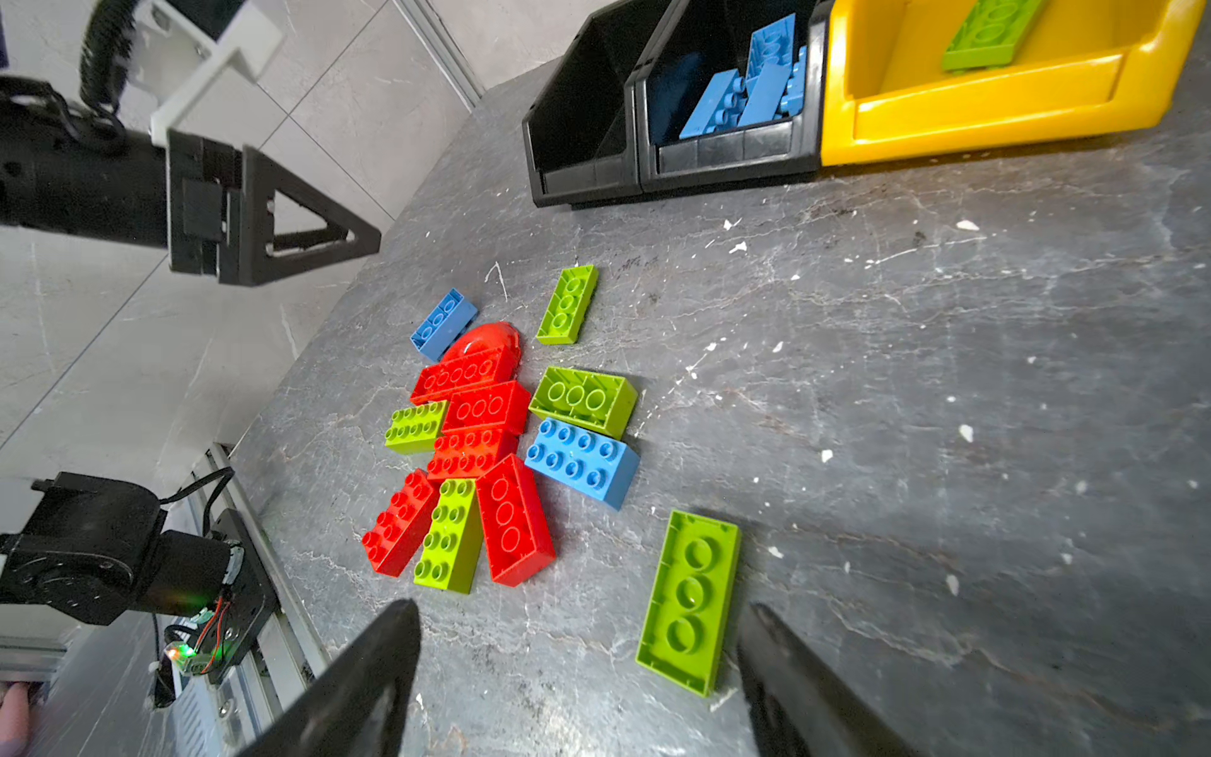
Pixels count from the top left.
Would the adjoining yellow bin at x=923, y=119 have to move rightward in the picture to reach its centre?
No.
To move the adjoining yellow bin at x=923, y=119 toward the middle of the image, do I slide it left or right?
Left.
